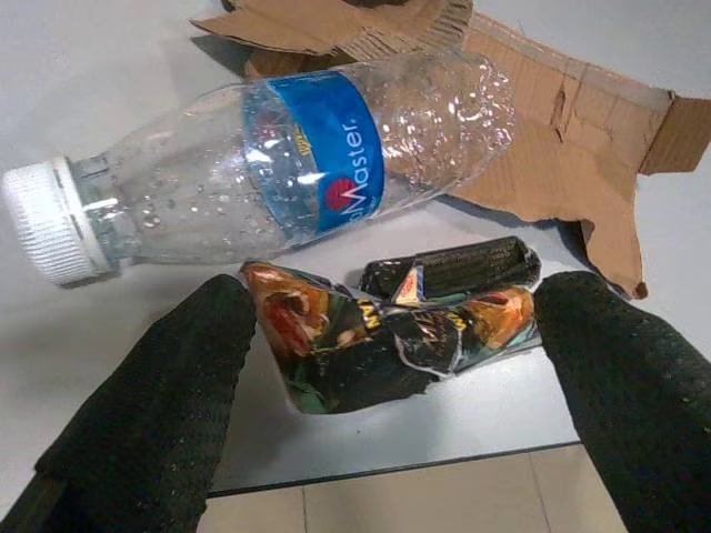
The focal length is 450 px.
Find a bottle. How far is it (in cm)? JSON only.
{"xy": [250, 172], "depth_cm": 12.4}
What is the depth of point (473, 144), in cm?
16.2
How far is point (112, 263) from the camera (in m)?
0.122
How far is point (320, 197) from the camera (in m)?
0.130
